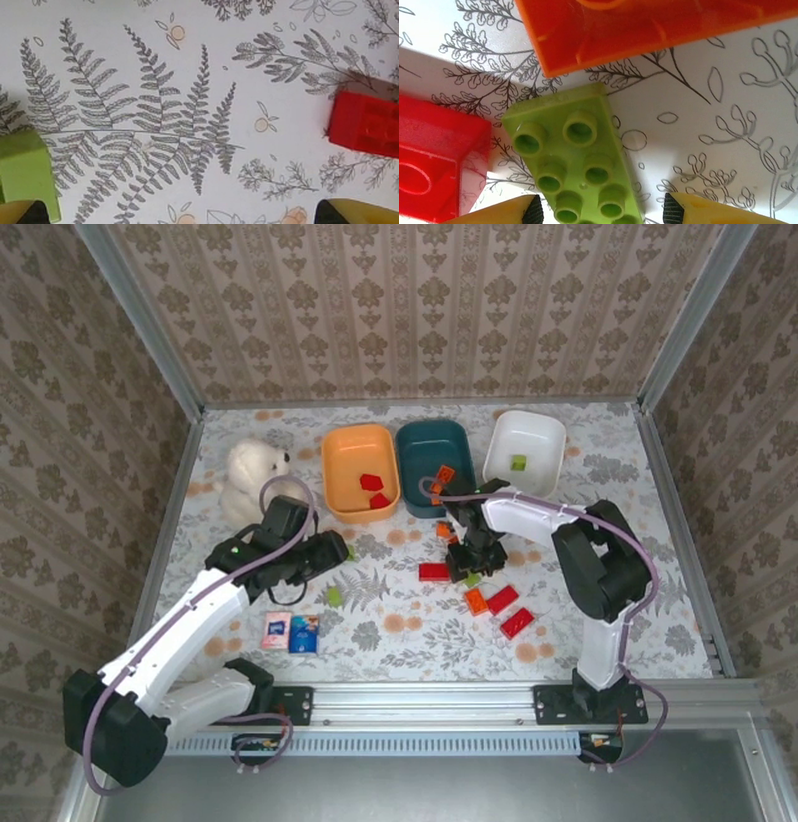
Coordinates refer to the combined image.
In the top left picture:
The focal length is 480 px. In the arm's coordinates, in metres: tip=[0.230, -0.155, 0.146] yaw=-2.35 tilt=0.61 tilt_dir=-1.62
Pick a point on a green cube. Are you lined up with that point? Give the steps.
Green cube: pixel (21, 173)
Going straight down, the gripper lands at: (42, 110)
Error right in the image ≈ -0.015 m
Error up in the image ≈ -0.018 m
Image right, in the arm's axes = (cos(yaw), sin(yaw)) = (cos(-2.35), sin(-2.35)) = (-0.703, -0.711)
Image up, in the arm's axes = (-sin(yaw), cos(yaw)) = (0.711, -0.703)
Move = error right · image right + error up · image up = -0.015 · (-0.703, -0.711) + (-0.018) · (0.711, -0.703) = (-0.002, 0.023) m
Goal = tip + move = (0.230, -0.155) + (-0.002, 0.023) = (0.228, -0.132) m
Distance to move = √((-0.002)² + 0.023²) = 0.023 m
Lined up (within 0.02 m)? 0.023 ≥ 0.02, so no
